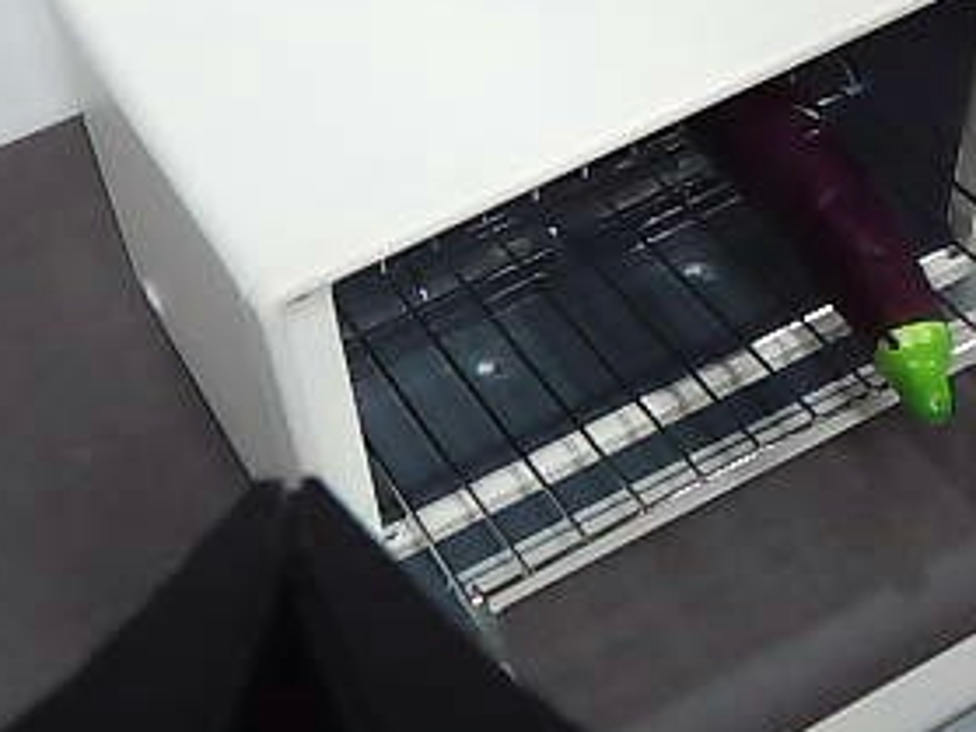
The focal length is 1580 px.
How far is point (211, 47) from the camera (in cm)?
54.5
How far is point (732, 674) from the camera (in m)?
0.572
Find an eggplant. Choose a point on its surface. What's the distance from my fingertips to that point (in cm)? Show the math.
Where the fingertips would meet: at (297, 594), depth ~ 12.3 cm
Eggplant: at (767, 138), depth ~ 58.6 cm
Forward = object depth - fingertip depth = 58.6 - 12.3 = 46.3 cm
Right of the fingertips ~ 17.7 cm
Down from the fingertips ~ -5.7 cm
Straight-line distance = sqrt(forward**2 + right**2 + down**2) = sqrt(46.3**2 + 17.7**2 + (-5.7)**2) = 49.9 cm
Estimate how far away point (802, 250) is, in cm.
57.4
